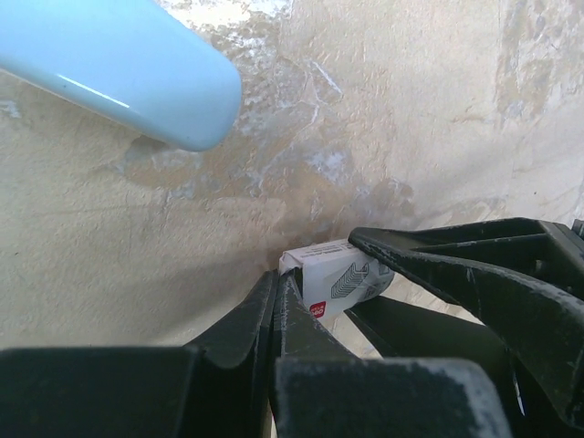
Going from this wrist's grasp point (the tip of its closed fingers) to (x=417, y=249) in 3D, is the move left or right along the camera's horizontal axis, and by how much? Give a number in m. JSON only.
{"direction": "right", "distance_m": 0.057}

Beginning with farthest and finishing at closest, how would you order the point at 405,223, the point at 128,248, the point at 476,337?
1. the point at 405,223
2. the point at 476,337
3. the point at 128,248

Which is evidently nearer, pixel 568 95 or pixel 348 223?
pixel 348 223

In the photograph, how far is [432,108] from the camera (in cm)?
19.9

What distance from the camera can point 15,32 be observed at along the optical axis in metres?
0.065

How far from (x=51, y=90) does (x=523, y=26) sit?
26.5cm

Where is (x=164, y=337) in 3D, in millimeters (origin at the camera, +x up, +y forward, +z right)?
(-48, 149, -56)

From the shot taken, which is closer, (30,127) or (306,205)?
(30,127)

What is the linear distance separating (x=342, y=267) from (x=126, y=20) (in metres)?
0.117

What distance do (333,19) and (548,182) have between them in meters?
0.271

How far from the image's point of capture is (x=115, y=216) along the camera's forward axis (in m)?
0.124

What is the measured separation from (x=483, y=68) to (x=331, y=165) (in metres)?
0.125

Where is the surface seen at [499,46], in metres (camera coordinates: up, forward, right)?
(0.108, 0.216, 0.124)

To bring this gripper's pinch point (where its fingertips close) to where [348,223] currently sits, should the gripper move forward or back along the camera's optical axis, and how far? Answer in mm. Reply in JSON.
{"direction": "forward", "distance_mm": 41}

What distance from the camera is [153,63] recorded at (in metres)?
0.081

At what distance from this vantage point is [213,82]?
0.092 meters

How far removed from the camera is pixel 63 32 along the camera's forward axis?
6.9 centimetres

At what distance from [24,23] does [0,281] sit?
0.276ft

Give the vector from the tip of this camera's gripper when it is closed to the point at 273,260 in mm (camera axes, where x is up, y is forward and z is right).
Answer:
(6, 20, -3)

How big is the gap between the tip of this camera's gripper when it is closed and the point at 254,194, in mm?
38

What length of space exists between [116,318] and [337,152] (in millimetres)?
118

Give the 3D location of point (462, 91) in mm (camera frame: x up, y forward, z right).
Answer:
(77, 209, 97)

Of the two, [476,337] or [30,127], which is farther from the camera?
[476,337]

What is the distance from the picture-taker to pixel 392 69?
0.572ft

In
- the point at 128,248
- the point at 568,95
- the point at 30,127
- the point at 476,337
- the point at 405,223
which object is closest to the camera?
the point at 30,127

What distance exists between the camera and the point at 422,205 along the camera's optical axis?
22.0cm

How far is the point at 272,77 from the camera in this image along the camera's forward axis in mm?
141
